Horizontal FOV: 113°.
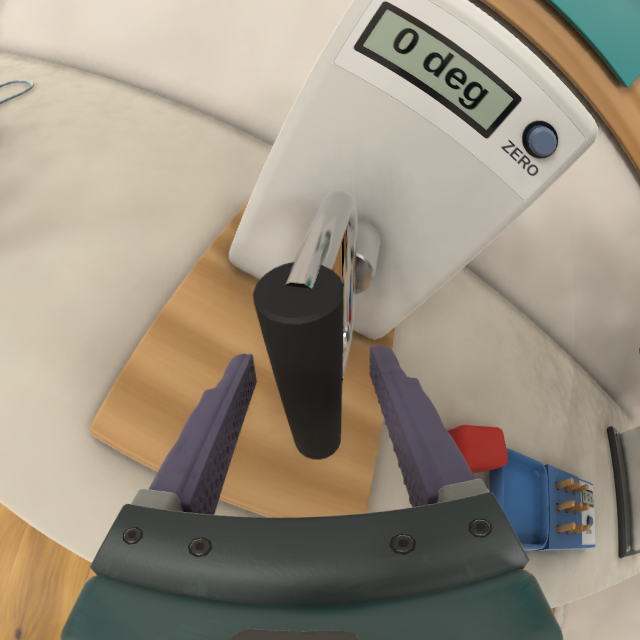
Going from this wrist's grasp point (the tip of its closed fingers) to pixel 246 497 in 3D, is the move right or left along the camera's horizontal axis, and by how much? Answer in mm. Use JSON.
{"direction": "left", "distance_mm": 42}

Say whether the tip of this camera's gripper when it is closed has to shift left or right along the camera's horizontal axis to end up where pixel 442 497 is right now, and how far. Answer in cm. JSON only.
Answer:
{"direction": "right", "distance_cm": 3.4}

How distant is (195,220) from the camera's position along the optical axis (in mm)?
309

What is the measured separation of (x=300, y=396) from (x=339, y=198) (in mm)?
84

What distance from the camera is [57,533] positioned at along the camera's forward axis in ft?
0.403

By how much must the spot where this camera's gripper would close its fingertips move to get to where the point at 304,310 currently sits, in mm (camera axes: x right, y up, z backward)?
(0, 26, 76)

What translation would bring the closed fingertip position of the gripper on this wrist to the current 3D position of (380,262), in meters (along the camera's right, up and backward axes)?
(0.048, 0.065, -0.062)

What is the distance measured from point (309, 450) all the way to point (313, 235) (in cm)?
11.3

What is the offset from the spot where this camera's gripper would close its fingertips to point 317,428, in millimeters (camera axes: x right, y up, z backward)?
(3, -26, 25)

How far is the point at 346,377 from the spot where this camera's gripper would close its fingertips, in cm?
10.8

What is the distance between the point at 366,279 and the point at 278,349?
10.6 cm

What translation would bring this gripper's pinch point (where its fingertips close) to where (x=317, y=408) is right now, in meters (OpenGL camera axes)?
(0.003, -0.012, 0.039)

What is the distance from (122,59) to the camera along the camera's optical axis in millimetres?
365

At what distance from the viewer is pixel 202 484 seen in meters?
0.079

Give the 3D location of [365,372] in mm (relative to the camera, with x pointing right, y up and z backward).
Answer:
(40, -46, -280)

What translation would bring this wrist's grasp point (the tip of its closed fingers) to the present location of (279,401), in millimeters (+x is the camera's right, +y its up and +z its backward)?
(-25, -36, -62)

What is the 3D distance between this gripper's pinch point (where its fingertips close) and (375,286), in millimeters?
105

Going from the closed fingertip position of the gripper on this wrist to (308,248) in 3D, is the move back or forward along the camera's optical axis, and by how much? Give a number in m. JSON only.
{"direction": "back", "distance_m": 0.059}

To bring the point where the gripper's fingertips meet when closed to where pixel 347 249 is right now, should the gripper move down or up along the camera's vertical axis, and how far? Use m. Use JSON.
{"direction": "up", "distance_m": 0.061}

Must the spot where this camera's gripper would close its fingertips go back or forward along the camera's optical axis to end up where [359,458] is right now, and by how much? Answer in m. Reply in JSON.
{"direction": "forward", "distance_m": 0.066}
